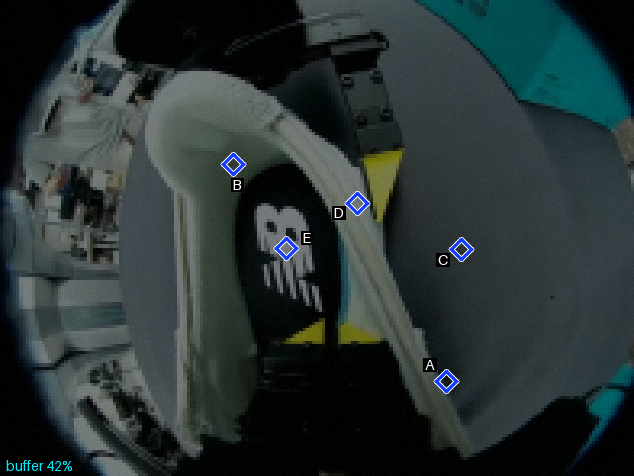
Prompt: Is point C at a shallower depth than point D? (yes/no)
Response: no

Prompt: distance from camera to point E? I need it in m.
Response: Roughly 0.105 meters from the viewpoint.

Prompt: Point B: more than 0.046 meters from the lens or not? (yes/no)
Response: yes

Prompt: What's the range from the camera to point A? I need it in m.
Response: Approximately 0.108 meters.

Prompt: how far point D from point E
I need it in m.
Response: Close to 0.054 meters.

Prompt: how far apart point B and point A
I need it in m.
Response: Around 0.183 meters.

